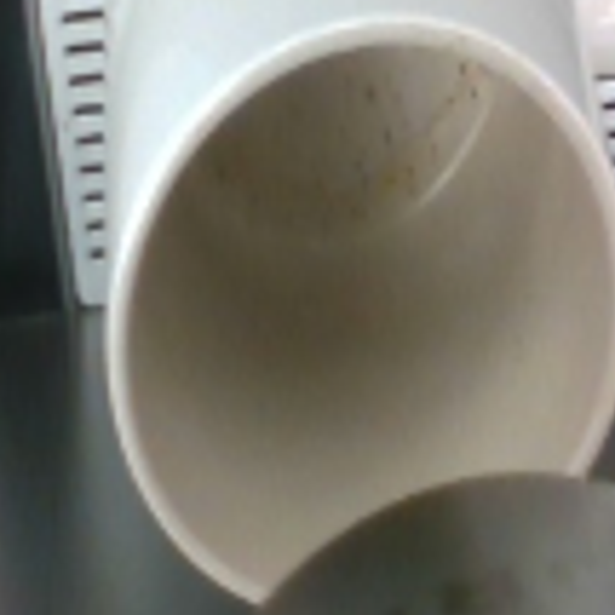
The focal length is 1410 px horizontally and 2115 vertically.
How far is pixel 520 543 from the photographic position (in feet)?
0.500

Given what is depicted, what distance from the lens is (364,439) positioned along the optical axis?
0.305 m

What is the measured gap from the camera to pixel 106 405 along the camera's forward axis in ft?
1.120

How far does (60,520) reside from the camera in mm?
320

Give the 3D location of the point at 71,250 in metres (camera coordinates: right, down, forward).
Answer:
(-0.060, -0.010, 0.356)

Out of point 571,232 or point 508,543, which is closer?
point 508,543

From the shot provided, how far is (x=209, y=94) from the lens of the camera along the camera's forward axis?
0.232 m

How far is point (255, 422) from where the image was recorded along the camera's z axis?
0.989ft

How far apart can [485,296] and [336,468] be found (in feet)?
0.137

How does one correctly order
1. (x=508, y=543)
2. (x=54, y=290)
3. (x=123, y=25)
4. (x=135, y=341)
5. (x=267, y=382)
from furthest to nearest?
(x=54, y=290)
(x=267, y=382)
(x=123, y=25)
(x=135, y=341)
(x=508, y=543)

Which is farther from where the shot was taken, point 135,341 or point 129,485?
point 129,485

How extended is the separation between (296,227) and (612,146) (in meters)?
0.079

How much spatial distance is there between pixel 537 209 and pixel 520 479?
0.134 m

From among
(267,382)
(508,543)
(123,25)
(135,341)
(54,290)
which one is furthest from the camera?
(54,290)

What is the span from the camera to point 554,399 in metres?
0.277

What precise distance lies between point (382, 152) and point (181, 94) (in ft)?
0.338

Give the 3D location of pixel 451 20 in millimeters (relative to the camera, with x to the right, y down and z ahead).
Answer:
(23, -31, 229)

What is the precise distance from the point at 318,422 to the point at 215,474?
32 mm

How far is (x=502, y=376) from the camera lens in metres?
0.295

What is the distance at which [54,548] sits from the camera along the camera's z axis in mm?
314

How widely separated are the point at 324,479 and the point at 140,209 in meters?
0.076

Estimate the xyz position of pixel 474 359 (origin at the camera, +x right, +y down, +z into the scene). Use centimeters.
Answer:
(3.6, 0.7, 30.4)
